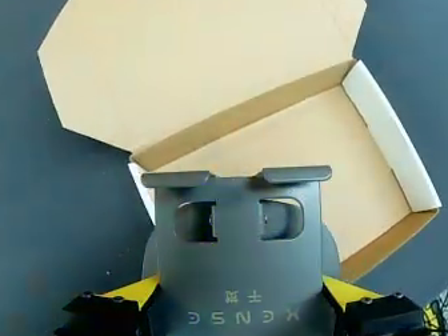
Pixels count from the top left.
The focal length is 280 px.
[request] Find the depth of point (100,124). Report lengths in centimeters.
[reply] The depth of point (100,124) is 17.4cm.
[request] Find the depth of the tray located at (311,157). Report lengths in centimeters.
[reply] The depth of the tray located at (311,157) is 22.0cm.
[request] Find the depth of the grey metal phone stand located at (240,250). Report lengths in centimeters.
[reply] The depth of the grey metal phone stand located at (240,250) is 8.5cm.
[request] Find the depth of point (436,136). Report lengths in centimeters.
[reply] The depth of point (436,136) is 22.9cm.
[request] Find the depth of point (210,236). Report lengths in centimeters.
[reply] The depth of point (210,236) is 9.2cm.
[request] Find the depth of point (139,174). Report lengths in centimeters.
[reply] The depth of point (139,174) is 18.0cm.
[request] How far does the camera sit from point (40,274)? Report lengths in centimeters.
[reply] In camera coordinates, point (40,274) has a depth of 20.1cm.
